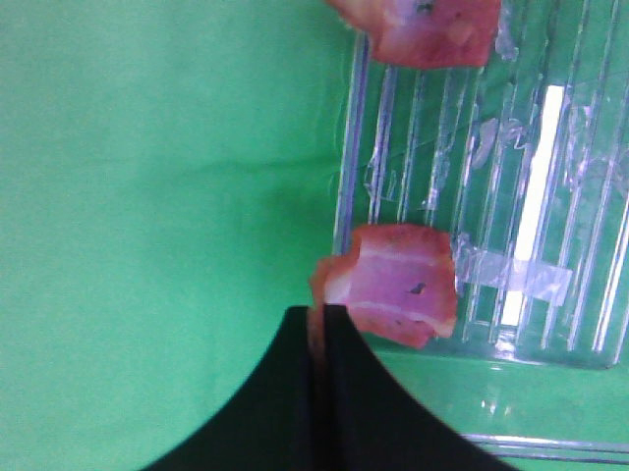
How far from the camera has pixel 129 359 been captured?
0.203m

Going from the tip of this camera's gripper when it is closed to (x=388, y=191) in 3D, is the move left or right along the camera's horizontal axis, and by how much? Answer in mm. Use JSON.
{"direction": "right", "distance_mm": 30}

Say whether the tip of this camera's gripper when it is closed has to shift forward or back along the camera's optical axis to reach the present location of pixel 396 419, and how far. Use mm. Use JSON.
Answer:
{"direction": "back", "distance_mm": 50}

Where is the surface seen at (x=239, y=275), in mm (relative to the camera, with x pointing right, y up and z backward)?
(-30, -25, -196)

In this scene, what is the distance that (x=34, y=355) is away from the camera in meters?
0.202

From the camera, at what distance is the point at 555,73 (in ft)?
0.588

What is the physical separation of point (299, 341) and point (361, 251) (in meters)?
0.091

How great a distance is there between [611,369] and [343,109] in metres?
0.158

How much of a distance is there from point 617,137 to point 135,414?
224 millimetres

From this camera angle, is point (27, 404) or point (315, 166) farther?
point (27, 404)

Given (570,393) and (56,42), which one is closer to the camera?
(56,42)

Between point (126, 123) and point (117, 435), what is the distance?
0.438 feet

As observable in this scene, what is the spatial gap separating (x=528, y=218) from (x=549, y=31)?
69 mm

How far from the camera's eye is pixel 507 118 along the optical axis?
0.599ft

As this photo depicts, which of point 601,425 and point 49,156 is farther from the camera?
point 601,425

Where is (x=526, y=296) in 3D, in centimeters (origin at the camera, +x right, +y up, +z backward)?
(8.7, -3.4, -19.8)

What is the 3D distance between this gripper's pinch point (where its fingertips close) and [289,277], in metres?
0.077

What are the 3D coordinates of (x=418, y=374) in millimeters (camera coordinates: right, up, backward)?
(45, -68, -207)

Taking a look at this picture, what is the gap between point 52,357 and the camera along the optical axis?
0.203 meters

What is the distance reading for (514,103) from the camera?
18.1 centimetres

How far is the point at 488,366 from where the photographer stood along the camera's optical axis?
20.6 centimetres

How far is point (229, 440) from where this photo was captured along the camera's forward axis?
0.066 meters

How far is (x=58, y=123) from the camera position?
18.2 centimetres

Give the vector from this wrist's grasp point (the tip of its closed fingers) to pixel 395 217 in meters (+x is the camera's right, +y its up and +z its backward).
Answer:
(0.032, 0.030, -0.069)

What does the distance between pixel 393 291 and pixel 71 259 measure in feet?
0.421
